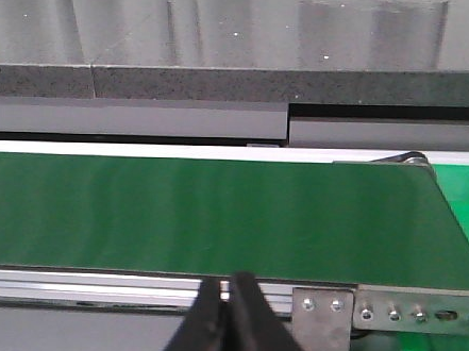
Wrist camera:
- fingertips → the metal bracket at (322,312): 0.187 m.
